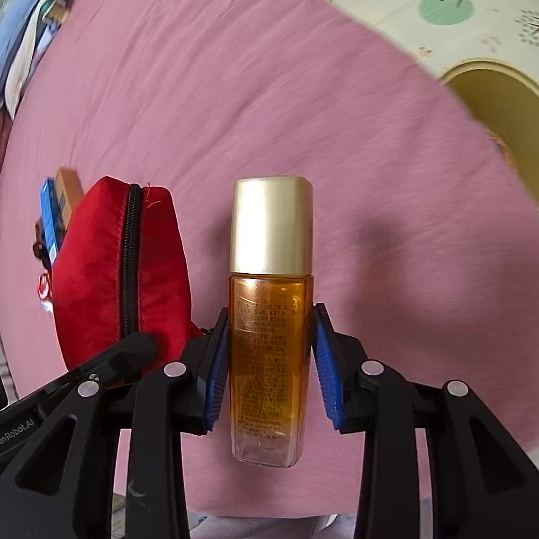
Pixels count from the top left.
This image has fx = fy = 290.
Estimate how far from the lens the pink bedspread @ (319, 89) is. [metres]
0.214 metres

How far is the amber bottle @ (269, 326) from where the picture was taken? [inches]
4.2 inches

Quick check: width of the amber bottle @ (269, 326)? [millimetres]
34 millimetres

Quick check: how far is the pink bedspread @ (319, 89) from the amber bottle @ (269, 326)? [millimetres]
195 millimetres

